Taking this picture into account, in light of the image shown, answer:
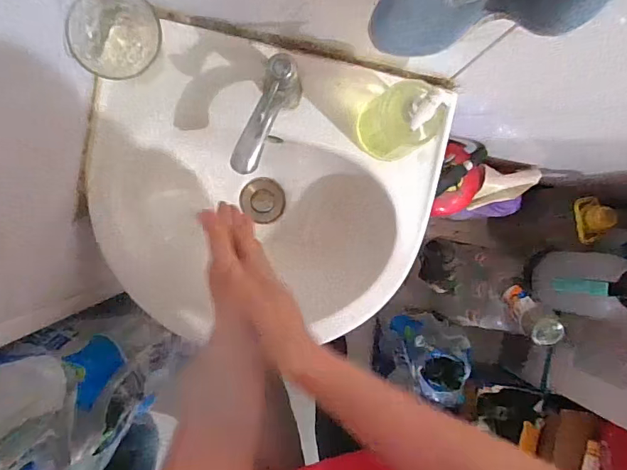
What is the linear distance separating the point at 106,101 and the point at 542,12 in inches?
17.37

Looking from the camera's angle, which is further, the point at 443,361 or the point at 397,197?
the point at 443,361

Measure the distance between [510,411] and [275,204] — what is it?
0.849 meters

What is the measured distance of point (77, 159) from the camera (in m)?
0.492

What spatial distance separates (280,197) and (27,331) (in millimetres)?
342

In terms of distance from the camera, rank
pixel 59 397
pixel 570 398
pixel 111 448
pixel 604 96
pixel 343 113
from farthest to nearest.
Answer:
pixel 570 398 > pixel 604 96 > pixel 111 448 > pixel 343 113 > pixel 59 397

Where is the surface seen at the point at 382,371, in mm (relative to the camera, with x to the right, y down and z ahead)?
(168, 336, 1110)

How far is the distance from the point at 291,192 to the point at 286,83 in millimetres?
212

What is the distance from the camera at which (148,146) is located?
0.547 metres

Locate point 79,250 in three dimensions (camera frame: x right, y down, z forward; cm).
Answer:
(-28.0, 1.8, 54.2)

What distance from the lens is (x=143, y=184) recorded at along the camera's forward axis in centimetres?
55.4

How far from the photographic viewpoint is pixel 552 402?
1.085 metres

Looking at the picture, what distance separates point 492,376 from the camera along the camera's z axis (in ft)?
4.265

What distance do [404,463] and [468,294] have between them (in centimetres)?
77.1

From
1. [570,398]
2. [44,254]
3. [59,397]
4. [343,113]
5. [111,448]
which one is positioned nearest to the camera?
[59,397]

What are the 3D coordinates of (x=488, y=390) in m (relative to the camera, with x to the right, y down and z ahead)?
(0.438, 0.390, 1.135)

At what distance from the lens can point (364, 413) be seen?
0.404 m

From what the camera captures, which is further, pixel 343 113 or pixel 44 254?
pixel 343 113

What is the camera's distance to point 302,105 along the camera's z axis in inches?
20.85

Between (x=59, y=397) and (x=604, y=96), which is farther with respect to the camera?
(x=604, y=96)

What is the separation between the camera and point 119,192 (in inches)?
21.10

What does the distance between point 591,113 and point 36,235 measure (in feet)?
2.624

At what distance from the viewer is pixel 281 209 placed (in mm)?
652
